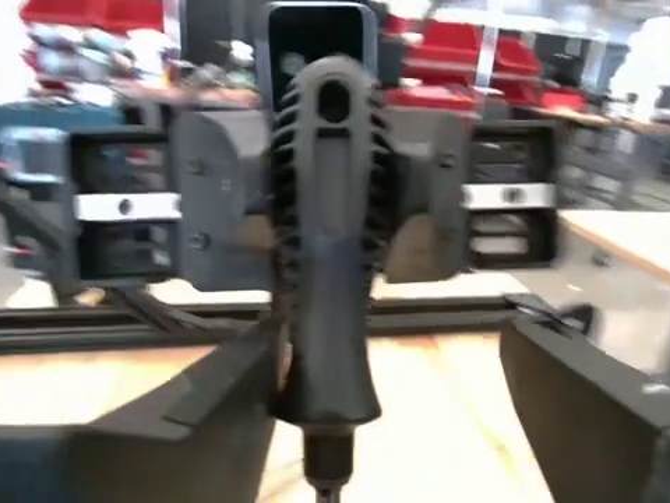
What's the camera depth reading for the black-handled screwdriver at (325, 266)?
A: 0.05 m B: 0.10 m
B: 0.10 m
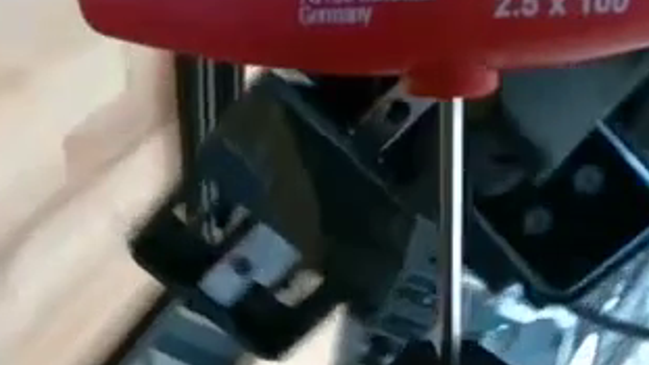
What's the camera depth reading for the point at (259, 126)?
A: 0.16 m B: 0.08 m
A: 0.16 m
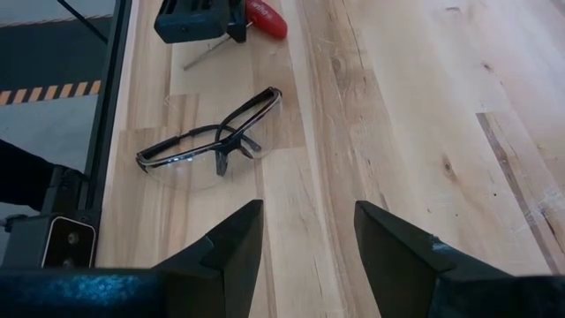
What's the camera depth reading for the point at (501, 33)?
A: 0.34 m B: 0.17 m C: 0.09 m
A: 0.34 m
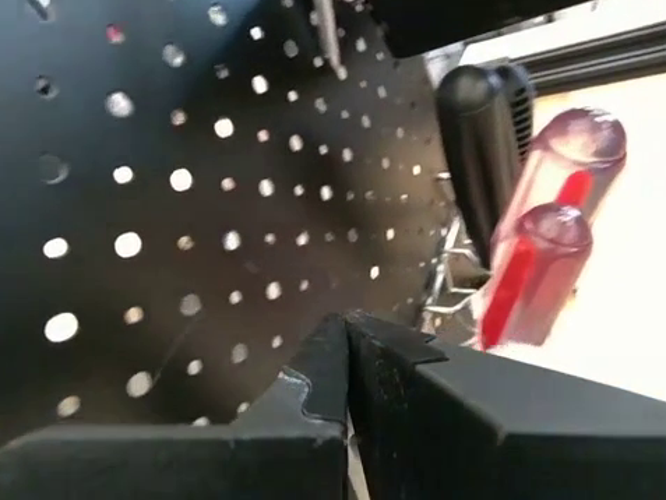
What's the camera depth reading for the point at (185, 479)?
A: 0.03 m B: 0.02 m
A: 0.03 m
